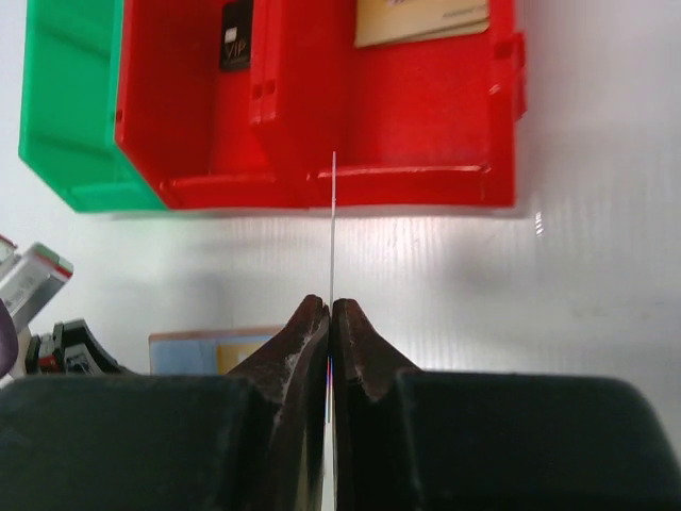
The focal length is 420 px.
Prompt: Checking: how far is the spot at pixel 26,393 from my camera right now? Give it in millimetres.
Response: Estimated at 32 millimetres.

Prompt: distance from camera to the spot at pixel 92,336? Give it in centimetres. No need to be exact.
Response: Depth: 28 centimetres.

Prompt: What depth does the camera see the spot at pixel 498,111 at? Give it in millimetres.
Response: Roughly 173 millimetres from the viewpoint.

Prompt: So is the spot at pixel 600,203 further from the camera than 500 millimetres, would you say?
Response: No.

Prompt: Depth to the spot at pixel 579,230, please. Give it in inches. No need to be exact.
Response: 9 inches, roughly.

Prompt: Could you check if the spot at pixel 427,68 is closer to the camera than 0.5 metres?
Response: Yes.

